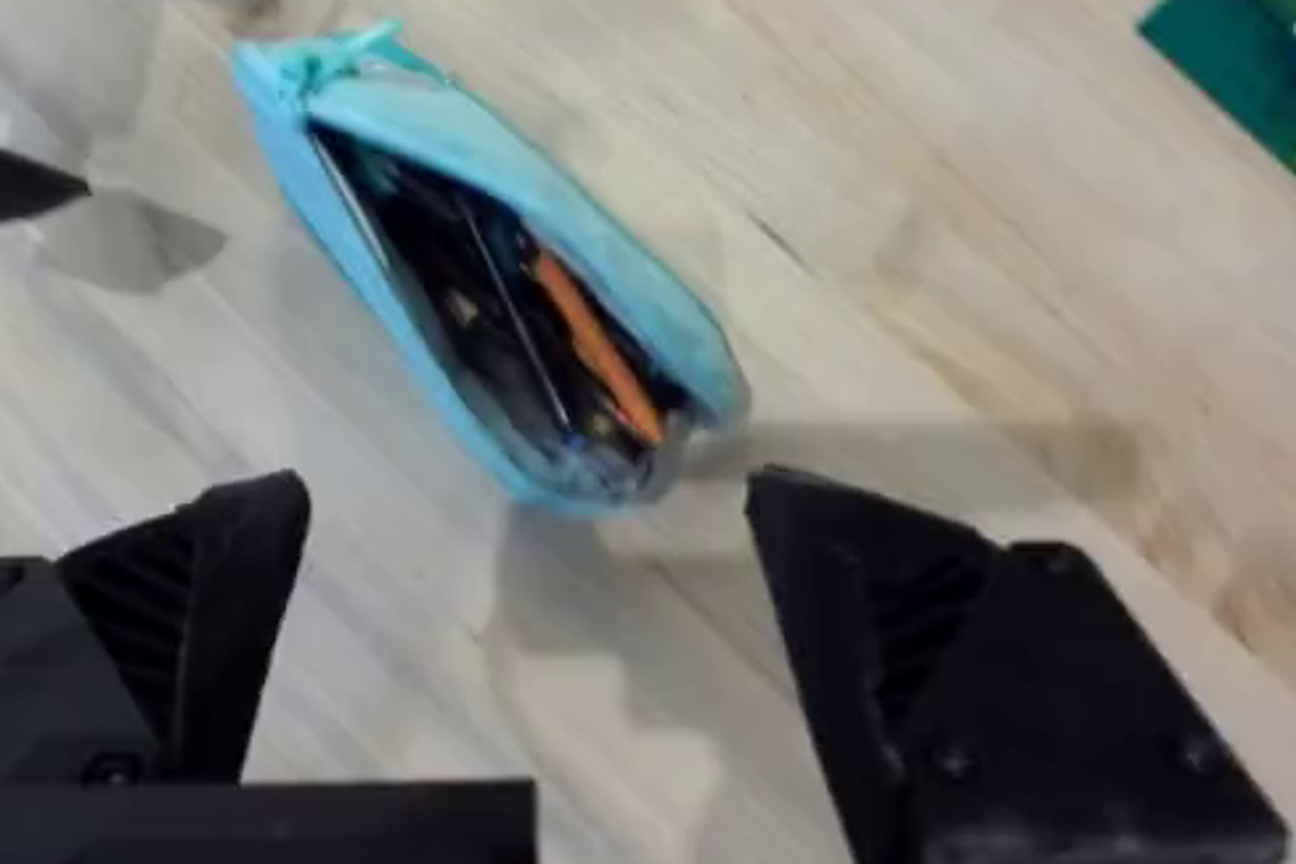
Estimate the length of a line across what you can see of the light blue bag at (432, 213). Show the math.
True size ≈ 21.8 cm
Edges: (271, 42), (675, 471)
Size in the image = sqrt((675 - 271)^2 + (471 - 42)^2) = 589 px
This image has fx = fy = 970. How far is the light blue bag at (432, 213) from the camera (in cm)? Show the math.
Depth = focal length * true size / size in the image = 970 * 21.8 / 589 = 35.9 cm
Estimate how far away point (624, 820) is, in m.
0.408
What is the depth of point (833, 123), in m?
0.392
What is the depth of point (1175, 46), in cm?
36.8
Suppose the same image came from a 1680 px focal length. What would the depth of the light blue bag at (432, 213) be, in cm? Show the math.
Depth = focal length * true size / size in the image = 1680 * 21.8 / 589 = 62.2 cm
